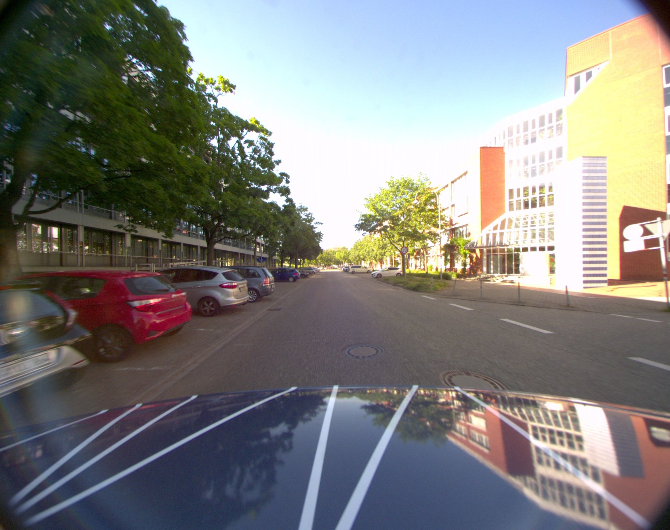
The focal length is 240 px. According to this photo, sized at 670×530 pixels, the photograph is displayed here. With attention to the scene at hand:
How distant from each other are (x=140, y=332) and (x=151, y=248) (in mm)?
26630

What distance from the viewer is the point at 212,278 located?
24.4 ft

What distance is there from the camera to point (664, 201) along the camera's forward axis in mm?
16170

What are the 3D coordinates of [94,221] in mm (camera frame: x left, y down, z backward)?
(17923, -3426, -17421)

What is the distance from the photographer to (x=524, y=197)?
25.9 meters

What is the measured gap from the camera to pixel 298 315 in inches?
328

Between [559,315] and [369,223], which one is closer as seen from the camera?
[559,315]

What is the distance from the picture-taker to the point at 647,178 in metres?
16.6

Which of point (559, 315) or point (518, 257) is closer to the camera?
point (559, 315)

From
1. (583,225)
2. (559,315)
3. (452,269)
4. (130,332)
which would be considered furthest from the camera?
(452,269)

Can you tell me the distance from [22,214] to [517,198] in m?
35.7

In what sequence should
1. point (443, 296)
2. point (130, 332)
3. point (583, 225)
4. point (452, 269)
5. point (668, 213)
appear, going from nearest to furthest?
point (130, 332) < point (443, 296) < point (583, 225) < point (668, 213) < point (452, 269)

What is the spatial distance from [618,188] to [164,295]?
28404 mm

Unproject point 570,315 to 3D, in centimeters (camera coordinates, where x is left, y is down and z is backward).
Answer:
(-833, 170, -838)

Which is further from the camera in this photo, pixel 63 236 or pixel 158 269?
pixel 158 269

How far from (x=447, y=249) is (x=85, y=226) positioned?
122 ft

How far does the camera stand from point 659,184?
1631 centimetres

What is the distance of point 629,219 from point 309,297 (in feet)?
78.4

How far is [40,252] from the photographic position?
46.5 feet

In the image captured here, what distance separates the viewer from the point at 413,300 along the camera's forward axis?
12.0 m

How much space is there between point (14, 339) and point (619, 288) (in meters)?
24.5

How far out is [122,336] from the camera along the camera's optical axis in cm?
380

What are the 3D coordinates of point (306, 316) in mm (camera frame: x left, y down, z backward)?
(1003, 1661, -7938)
